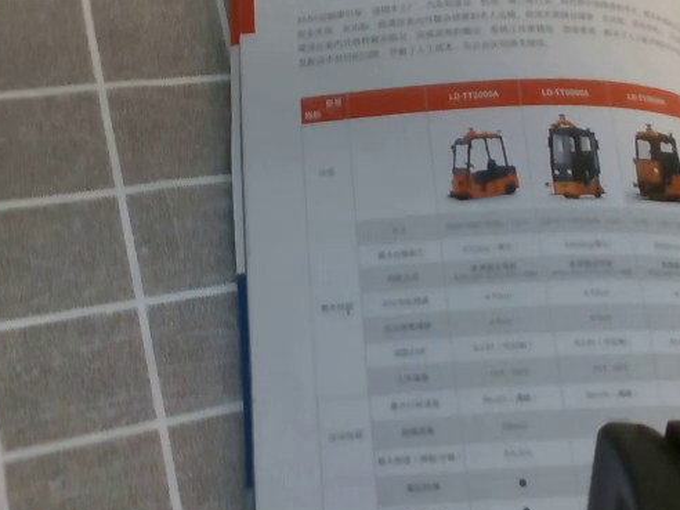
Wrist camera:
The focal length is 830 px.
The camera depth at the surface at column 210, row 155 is 33.1 cm.
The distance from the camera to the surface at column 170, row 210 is 31.7 cm.
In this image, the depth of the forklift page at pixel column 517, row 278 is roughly 29.3 cm.
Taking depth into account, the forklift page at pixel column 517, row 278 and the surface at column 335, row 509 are 10.1 cm apart.
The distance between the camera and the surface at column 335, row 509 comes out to 26.8 cm.
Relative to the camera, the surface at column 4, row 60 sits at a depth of 32.4 cm.
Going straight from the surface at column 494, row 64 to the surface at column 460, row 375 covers 12.2 cm.
